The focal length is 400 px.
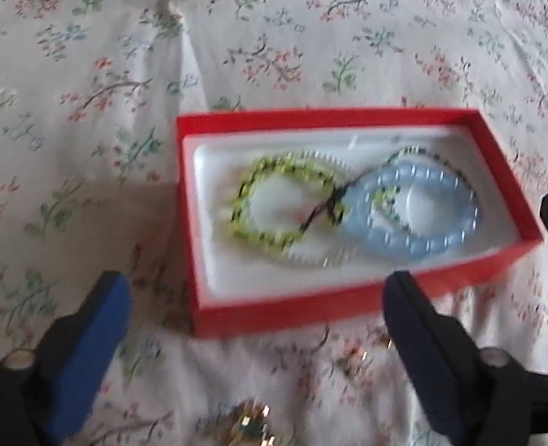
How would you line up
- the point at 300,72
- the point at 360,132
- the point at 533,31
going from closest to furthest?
the point at 360,132, the point at 300,72, the point at 533,31

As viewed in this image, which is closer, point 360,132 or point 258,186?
point 258,186

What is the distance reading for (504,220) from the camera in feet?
0.670

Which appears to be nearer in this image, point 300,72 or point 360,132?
point 360,132

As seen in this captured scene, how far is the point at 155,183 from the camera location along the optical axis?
221 mm

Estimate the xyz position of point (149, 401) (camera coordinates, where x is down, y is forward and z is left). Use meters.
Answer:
(0.085, 0.171, 0.057)

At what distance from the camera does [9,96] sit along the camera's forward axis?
8.67 inches

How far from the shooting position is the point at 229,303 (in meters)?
0.145

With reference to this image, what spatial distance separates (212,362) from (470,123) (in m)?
0.203

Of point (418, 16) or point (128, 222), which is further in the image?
point (418, 16)

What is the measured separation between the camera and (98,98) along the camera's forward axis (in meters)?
0.230

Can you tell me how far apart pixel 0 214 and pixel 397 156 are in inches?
8.83

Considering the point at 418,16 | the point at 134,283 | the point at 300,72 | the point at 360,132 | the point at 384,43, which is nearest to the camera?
the point at 134,283

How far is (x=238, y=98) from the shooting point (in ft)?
0.838

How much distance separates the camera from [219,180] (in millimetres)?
187

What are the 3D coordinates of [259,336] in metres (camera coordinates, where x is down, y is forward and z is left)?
(0.057, 0.196, 0.007)

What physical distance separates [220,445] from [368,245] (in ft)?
0.389

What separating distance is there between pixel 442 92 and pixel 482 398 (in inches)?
10.84

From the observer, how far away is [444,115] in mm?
218

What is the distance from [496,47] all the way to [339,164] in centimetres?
26.3

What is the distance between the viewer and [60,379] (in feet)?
0.223

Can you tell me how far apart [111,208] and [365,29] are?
0.246m

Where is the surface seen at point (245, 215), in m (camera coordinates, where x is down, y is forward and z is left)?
(-0.004, 0.182, 0.013)
